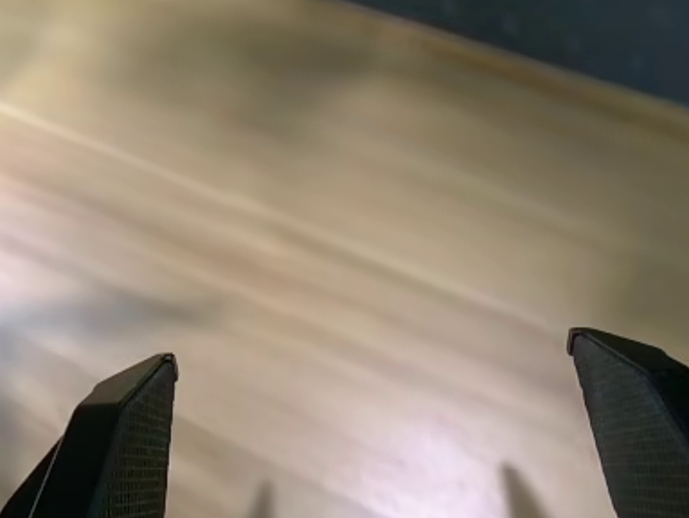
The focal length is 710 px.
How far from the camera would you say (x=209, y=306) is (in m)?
0.25

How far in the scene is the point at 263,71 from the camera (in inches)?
11.51

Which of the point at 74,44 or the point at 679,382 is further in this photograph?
the point at 74,44

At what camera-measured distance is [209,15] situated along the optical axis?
0.31 metres

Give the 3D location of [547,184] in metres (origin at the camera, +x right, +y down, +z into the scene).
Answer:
(0.073, -0.027, 0.259)

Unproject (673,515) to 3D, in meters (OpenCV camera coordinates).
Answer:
(0.042, 0.033, 0.089)

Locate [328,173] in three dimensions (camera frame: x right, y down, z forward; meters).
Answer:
(-0.006, -0.032, 0.269)

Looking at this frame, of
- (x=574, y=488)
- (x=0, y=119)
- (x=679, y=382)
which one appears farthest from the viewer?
(x=0, y=119)

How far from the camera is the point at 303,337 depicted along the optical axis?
24.0 cm

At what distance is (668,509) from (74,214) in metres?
0.24

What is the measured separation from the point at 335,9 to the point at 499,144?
0.297 feet

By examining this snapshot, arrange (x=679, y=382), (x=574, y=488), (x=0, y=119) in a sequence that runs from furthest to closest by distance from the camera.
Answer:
1. (x=0, y=119)
2. (x=574, y=488)
3. (x=679, y=382)

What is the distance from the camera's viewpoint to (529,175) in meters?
0.26

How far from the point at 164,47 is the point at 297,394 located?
161 mm

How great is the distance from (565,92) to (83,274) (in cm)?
19.2

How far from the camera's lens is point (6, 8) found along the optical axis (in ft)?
1.05

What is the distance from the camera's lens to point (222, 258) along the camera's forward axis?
0.26m

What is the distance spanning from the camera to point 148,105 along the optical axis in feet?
0.95

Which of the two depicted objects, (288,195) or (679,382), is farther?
(288,195)

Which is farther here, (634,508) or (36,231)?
(36,231)

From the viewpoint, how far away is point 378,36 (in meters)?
0.29

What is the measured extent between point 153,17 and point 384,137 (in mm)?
117

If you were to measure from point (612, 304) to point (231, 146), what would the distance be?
15.1 cm
